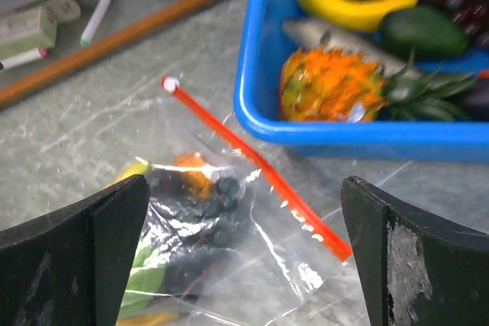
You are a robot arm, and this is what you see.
1. right of the claw: the smooth green fruit seen at <417, 29>?
A) Yes
B) No
A) Yes
2. Would moving the gripper 30 millimetres in its pointing direction leave it still before the bag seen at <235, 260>?
A) Yes
B) No
A) Yes
3. How far left/right must the TCP travel to sit in line with the bag?
17 millimetres to the left
4. In this image, how far are the gripper's fingertips from the red-orange zipper seen at <338, 246>?
A) 132 millimetres
B) 260 millimetres
C) 67 millimetres
D) 34 millimetres
A) 132 millimetres
5. From the fingertips, how far forward (along the gripper axis) is the smooth green fruit seen at <417, 29>?
A) 113 millimetres
B) 522 millimetres
C) 243 millimetres
D) 52 millimetres
C) 243 millimetres
